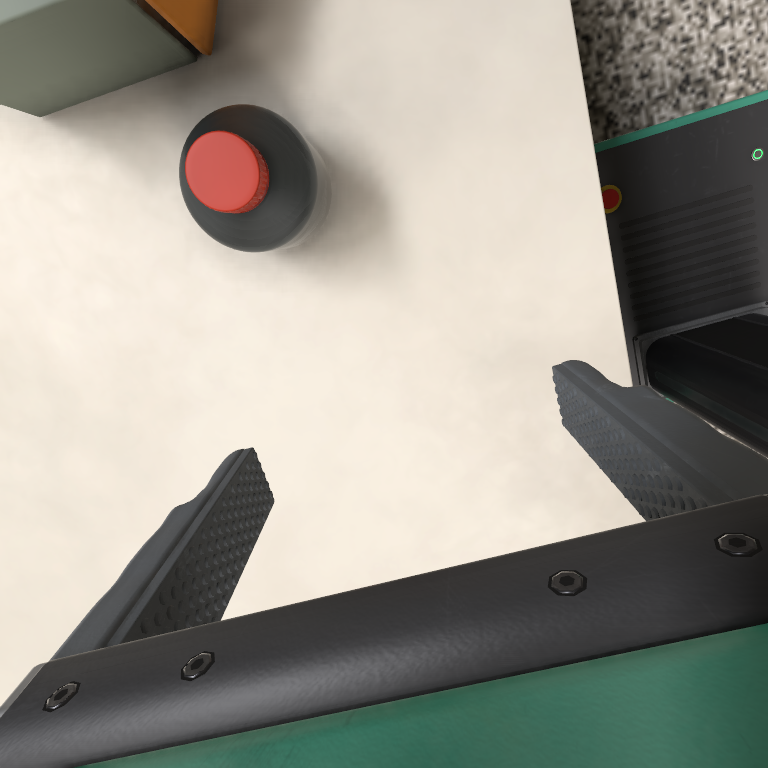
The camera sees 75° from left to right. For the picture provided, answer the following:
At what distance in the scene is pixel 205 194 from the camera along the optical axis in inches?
10.54

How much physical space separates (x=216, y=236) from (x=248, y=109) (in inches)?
2.98

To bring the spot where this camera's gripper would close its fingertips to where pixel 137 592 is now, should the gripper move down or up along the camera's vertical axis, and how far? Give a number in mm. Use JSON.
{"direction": "down", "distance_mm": 27}

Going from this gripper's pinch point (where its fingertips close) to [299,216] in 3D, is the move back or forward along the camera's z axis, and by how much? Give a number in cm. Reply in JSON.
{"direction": "forward", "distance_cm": 12.6}

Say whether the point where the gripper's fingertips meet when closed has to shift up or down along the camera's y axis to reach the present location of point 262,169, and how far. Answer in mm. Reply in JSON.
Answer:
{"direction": "up", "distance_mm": 135}

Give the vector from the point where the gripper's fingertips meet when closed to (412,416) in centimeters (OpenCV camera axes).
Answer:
(1.7, 0.9, 25.7)

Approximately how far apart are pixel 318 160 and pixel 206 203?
9.8 centimetres

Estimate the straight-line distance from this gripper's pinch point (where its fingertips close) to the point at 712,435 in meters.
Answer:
0.100

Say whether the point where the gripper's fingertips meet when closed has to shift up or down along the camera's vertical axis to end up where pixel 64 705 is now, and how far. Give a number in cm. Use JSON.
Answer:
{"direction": "down", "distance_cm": 2.5}

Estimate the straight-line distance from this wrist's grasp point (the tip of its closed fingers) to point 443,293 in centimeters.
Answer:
24.8

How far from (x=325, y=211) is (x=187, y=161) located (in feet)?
0.405

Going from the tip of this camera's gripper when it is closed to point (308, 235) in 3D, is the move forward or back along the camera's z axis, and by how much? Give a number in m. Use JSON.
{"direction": "forward", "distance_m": 0.184}

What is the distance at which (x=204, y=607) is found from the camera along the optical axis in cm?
12.8

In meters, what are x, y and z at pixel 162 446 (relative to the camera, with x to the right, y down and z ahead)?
(-0.200, 0.056, 0.454)

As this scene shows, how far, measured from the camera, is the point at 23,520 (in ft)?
1.572

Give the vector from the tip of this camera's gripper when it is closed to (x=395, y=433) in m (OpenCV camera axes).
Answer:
(0.002, 0.025, 0.262)

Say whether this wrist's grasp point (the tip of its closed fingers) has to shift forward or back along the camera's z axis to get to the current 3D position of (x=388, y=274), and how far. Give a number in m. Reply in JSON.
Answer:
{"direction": "forward", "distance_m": 0.222}

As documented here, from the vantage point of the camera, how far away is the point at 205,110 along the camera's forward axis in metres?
0.375

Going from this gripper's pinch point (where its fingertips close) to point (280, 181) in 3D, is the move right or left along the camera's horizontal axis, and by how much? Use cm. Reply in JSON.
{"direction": "left", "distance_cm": 6.9}

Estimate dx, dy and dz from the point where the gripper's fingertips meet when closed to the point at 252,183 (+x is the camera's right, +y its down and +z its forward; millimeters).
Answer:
(-78, -125, 81)
